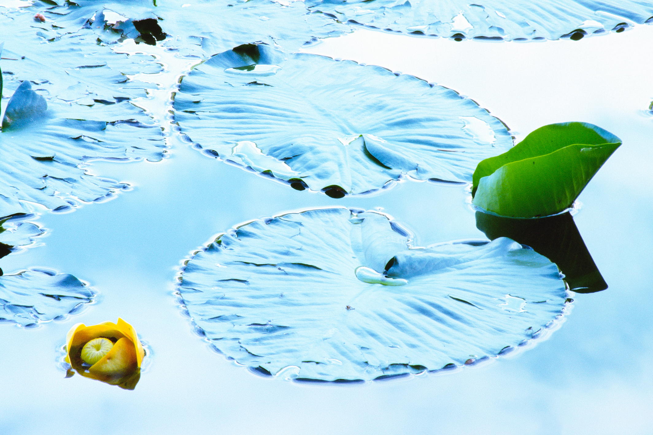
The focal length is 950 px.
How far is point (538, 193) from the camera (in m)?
0.70
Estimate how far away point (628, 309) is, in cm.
63.7
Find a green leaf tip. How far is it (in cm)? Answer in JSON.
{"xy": [542, 170], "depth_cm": 68.4}
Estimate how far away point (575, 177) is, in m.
0.69
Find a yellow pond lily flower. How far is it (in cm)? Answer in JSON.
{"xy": [106, 352], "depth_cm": 57.6}
